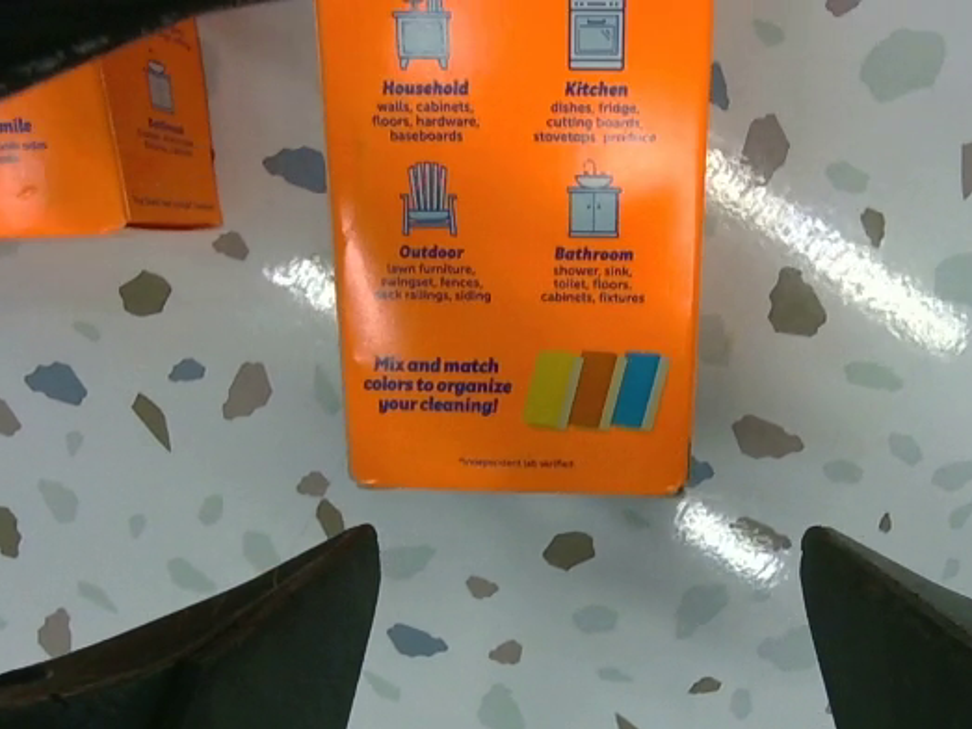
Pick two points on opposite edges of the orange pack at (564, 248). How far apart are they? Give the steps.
Real size: about 6.9 cm
Edge pixels: (335, 248), (701, 248)
Apparent size = 701 - 335 = 366 px
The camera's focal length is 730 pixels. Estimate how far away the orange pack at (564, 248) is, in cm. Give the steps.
Depth = focal length * real size / apparent size = 730 * 6.9 / 366 = 13.8 cm
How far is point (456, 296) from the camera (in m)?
0.138
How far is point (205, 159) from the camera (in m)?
0.194
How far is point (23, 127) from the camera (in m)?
0.158
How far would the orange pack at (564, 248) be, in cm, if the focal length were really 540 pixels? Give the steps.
Depth = focal length * real size / apparent size = 540 * 6.9 / 366 = 10.2 cm
